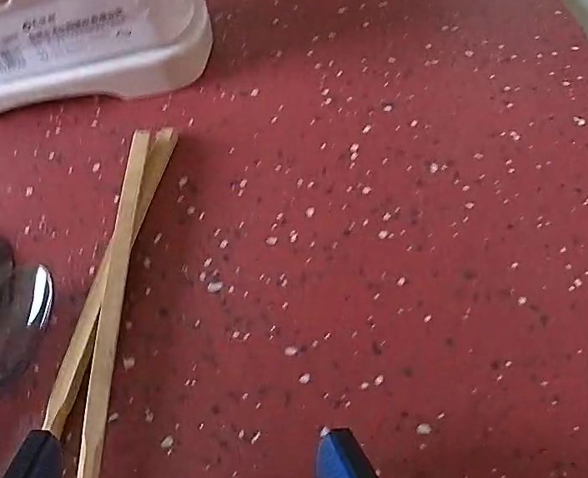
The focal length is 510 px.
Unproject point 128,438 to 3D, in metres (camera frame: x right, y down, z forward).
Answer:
(-0.048, 0.058, 0.137)

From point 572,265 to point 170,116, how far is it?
175 mm

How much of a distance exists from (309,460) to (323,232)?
0.078 m

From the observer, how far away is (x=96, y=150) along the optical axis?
209 mm

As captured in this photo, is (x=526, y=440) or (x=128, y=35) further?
(x=128, y=35)

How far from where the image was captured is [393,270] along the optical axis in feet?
0.553

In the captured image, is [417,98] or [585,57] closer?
[417,98]

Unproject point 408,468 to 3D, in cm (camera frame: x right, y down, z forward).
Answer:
(3.4, 6.2, 13.1)

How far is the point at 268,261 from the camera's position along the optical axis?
0.565ft

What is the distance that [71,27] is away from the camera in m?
0.195

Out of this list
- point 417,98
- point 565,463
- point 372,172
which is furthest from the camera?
point 417,98

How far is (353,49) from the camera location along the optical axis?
24.3cm

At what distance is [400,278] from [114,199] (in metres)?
0.111

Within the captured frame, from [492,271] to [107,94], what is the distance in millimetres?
188

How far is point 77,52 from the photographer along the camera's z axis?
0.206 m

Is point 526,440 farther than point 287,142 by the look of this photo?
No

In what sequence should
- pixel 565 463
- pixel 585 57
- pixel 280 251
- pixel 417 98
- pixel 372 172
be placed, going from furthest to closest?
pixel 585 57 > pixel 417 98 > pixel 372 172 > pixel 280 251 > pixel 565 463

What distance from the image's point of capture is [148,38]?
0.208 m

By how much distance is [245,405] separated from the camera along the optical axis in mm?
143

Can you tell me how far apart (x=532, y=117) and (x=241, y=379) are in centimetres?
17.3

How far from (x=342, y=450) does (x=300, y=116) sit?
14.7 cm

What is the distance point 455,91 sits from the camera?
0.223 meters

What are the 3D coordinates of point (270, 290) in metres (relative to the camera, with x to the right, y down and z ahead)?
(-0.008, 0.017, 0.165)
